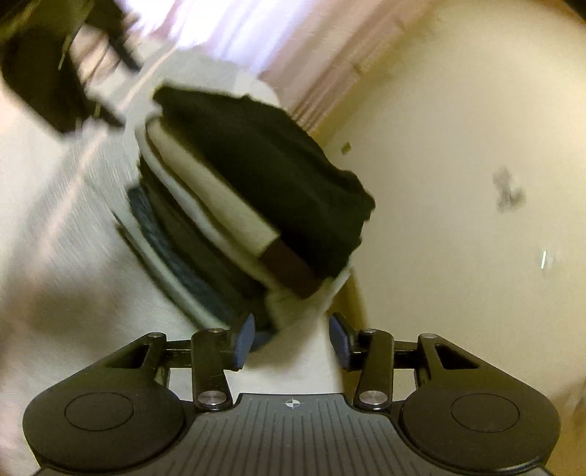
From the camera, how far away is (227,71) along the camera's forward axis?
105.3cm

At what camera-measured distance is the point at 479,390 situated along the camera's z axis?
4.9cm

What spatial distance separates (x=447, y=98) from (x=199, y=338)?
5.132 feet

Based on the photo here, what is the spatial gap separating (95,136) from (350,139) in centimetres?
162.0

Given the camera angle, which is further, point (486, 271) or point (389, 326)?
point (389, 326)

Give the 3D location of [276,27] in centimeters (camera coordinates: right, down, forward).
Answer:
(-5.9, -129.7, 114.8)

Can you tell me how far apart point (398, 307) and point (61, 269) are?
1.268 m

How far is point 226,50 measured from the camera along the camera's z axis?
49.48 inches

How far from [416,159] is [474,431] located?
57.09 inches

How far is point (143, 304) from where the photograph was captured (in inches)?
14.13

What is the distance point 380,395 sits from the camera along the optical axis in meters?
0.056

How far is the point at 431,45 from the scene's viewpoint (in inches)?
43.98

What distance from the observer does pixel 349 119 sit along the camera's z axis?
69.42 inches

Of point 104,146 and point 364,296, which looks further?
point 364,296

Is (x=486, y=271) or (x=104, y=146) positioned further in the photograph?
(x=486, y=271)

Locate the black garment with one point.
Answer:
(278,176)

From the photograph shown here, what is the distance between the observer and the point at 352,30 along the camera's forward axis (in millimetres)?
1159

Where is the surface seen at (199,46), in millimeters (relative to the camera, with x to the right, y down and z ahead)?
(-534, -1262, 1222)
